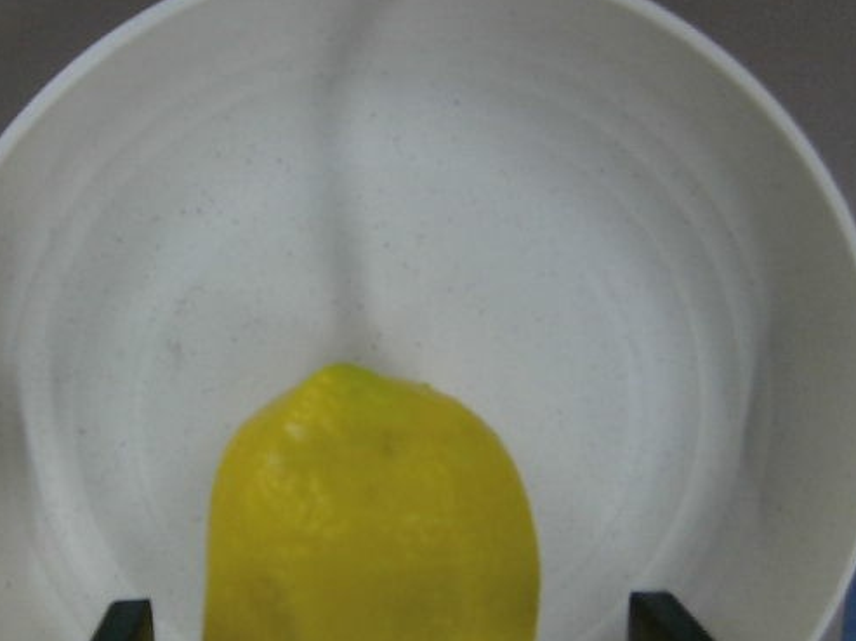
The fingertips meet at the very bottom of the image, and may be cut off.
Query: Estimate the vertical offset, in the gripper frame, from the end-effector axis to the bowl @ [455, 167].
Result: Up: 3.6 inches.
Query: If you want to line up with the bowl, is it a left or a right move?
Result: Right.
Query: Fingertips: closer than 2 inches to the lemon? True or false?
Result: True.
